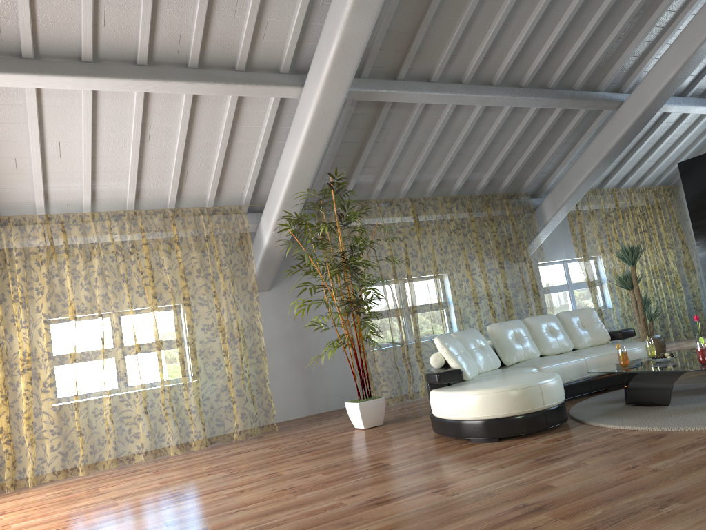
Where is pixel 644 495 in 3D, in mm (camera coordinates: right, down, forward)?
(1272, 1004, 2663)

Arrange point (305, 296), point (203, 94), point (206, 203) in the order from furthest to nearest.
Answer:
point (305, 296), point (206, 203), point (203, 94)

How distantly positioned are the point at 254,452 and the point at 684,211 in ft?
52.0

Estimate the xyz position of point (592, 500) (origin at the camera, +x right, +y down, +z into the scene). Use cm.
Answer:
(106, 104, 271)

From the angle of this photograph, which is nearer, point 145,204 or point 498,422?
point 498,422

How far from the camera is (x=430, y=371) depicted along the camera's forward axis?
4.95 m

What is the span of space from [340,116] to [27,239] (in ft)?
30.7

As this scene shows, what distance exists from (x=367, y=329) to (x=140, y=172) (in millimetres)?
2832

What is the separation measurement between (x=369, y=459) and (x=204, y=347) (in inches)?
346

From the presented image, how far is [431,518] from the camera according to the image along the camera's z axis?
9.28 ft

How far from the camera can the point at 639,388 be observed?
4.59m

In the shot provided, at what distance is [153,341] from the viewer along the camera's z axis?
1277 centimetres

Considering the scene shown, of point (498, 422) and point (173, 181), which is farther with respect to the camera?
point (173, 181)

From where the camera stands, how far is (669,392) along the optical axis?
4.36m

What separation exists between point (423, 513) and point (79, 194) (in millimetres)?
4900

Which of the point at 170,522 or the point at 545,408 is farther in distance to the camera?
the point at 545,408

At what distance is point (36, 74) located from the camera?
185 inches

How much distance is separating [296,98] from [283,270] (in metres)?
2.58

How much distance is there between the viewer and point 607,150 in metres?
7.96

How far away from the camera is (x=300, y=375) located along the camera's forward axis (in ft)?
25.8

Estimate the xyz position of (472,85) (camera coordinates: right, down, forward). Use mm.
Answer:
(1321, -1983, 6752)

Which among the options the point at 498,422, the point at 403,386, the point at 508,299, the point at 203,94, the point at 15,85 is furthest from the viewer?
the point at 508,299

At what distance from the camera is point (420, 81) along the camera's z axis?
6.54 metres
